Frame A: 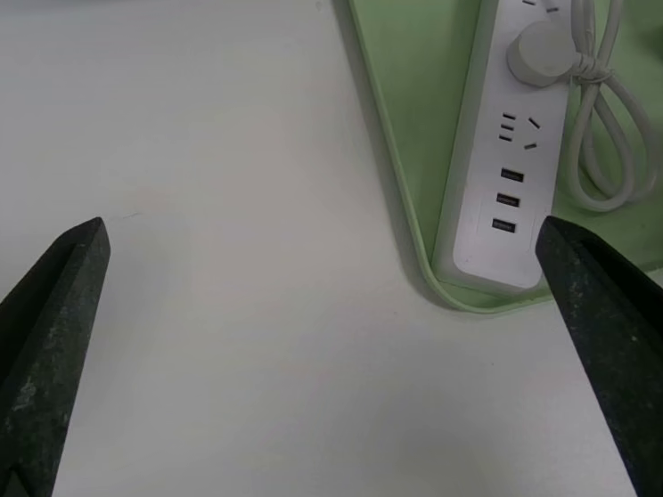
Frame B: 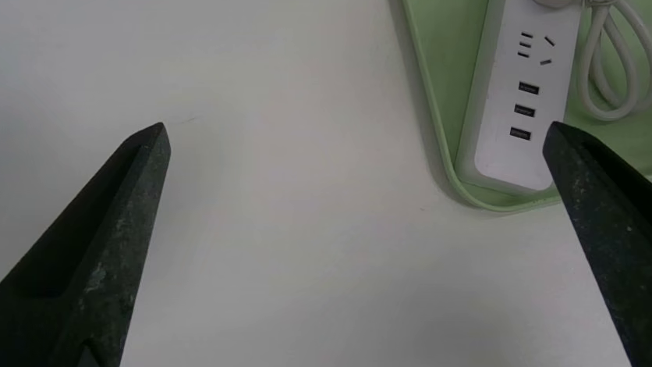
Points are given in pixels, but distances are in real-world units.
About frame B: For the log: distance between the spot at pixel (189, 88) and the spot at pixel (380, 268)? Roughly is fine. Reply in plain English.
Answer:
The distance of the spot at pixel (189, 88) from the spot at pixel (380, 268) is about 160 mm.
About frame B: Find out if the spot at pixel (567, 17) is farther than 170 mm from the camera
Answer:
yes
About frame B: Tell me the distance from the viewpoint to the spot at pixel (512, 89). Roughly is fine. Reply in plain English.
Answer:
The depth of the spot at pixel (512, 89) is 294 mm.
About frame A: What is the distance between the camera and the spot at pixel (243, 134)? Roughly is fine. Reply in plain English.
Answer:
The camera sees the spot at pixel (243, 134) at a depth of 325 mm.
